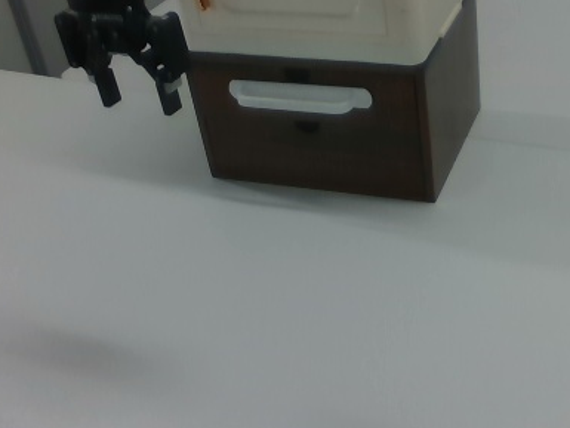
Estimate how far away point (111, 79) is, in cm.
94.0
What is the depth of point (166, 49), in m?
0.851
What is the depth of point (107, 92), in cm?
93.7
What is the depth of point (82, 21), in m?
0.890
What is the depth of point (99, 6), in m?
0.835
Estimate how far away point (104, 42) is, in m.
0.890
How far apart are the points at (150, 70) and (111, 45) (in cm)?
4.9
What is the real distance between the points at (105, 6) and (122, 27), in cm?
3.4
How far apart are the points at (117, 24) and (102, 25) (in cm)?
2.0
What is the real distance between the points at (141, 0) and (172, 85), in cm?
8.9
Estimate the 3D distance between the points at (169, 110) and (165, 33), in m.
0.089
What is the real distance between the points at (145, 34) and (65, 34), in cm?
9.4
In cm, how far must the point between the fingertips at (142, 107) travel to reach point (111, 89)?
4.1
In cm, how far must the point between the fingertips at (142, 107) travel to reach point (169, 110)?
4.5
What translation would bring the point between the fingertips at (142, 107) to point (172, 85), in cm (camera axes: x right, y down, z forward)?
3.7, -2.0, -3.6
